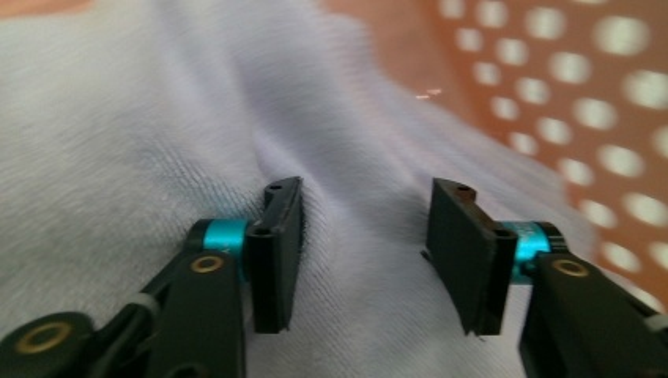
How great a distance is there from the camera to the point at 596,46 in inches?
3.51

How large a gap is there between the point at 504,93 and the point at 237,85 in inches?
3.73

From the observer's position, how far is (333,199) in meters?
0.118

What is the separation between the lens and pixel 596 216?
0.363 feet

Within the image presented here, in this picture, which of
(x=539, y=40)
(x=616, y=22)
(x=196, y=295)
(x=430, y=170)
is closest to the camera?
(x=196, y=295)

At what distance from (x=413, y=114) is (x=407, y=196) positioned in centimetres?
3.7

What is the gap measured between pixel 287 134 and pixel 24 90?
7.3 cm

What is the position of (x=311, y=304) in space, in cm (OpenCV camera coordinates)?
(-0.7, 3.5, 10.2)

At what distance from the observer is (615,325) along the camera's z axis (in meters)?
0.055

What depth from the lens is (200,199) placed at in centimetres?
9.5

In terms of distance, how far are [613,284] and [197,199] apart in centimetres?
9.7

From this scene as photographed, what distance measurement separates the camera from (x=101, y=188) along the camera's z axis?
89 mm

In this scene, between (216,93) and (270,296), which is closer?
(270,296)

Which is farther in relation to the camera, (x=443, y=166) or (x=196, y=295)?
(x=443, y=166)

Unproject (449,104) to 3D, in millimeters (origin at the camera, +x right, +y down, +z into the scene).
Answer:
(50, -37, 149)

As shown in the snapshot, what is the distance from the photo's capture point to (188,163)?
9.4cm

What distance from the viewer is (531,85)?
0.113 meters

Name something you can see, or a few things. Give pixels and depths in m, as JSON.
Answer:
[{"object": "cloth", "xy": [142, 118], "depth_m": 0.095}]
